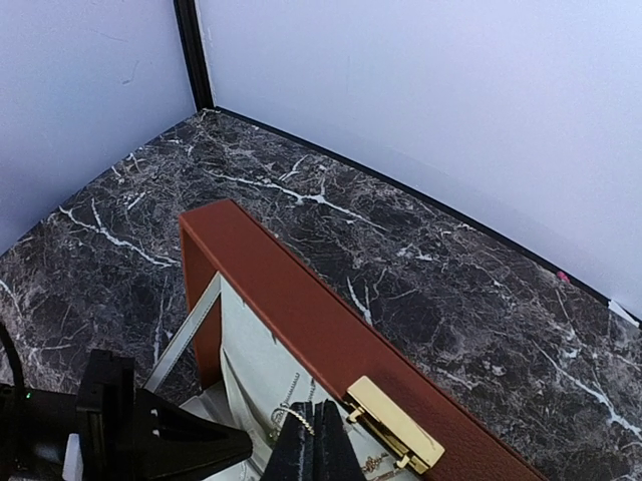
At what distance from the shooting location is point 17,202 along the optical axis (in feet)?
1.46

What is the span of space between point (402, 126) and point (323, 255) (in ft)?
0.69

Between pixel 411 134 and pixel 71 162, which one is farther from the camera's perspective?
pixel 71 162

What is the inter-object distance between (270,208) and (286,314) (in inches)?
13.80

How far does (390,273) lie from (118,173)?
0.47 meters

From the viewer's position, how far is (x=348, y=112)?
48.7 centimetres

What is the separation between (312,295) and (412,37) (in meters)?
0.37

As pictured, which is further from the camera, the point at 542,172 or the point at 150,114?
the point at 150,114

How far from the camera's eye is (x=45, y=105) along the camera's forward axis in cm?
41.9

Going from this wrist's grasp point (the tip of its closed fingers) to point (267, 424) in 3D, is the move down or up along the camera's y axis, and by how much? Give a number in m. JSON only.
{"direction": "down", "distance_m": 0.066}

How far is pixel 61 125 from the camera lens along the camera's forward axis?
0.46 m

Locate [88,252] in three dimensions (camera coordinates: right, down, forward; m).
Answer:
(-0.310, 0.015, 0.410)

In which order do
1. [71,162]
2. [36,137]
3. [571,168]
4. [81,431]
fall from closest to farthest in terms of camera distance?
[81,431], [571,168], [36,137], [71,162]

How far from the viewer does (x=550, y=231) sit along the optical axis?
0.38 metres

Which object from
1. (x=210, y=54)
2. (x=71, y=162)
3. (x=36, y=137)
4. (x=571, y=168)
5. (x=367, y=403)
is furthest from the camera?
(x=210, y=54)

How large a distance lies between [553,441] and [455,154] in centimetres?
36.1

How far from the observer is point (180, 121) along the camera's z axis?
2.182ft

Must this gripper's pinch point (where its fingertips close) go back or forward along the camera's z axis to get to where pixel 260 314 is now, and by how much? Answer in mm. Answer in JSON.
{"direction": "forward", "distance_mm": 17}

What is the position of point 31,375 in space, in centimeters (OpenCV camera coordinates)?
(-33.2, 15.9, 29.2)

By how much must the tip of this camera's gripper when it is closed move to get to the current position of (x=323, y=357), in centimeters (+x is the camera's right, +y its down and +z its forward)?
(0.3, -1.6, 0.8)

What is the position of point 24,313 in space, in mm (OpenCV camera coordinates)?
(-386, 97, 343)

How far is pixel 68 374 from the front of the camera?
0.978 ft

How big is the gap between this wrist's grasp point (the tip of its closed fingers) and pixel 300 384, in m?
0.06

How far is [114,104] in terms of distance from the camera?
0.53 meters

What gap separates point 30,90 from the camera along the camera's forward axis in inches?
15.10

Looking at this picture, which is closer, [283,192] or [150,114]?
[283,192]

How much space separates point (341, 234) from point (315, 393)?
0.29m
